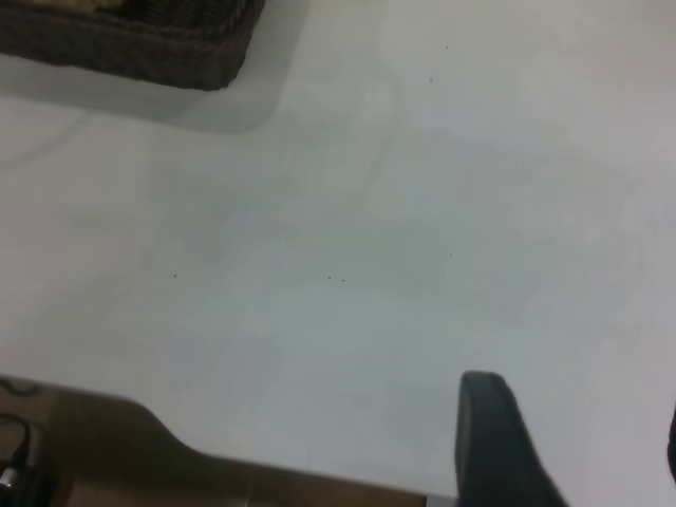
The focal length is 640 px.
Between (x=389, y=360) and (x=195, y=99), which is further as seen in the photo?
(x=195, y=99)

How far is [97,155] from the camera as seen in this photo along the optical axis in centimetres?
50.0

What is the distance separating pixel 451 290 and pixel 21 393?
298 mm

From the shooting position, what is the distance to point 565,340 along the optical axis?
44.1cm

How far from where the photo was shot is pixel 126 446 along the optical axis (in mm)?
415

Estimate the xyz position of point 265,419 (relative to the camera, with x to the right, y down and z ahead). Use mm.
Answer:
(-43, 105, 420)

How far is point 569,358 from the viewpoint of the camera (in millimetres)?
436

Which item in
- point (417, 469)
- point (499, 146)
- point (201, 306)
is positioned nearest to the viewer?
point (417, 469)

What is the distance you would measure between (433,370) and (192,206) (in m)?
0.213

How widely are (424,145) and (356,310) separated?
0.485 feet

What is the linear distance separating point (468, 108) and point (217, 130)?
20.2cm

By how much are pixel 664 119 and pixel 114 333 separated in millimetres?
449

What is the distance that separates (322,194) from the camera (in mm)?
488

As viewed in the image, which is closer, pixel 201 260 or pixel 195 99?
pixel 201 260

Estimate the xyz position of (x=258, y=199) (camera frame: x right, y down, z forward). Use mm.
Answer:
(-56, -45, 486)

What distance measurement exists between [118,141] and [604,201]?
37.5 centimetres

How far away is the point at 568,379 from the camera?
16.95 inches

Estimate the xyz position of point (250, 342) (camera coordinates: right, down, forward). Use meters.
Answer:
(-0.056, 0.058, 0.440)

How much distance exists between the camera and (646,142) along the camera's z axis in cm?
50.6

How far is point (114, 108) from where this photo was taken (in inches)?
20.39

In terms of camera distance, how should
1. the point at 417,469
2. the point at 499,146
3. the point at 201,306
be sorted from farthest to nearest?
the point at 499,146, the point at 201,306, the point at 417,469

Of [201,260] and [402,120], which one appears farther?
[402,120]

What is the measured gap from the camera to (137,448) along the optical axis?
0.415 m
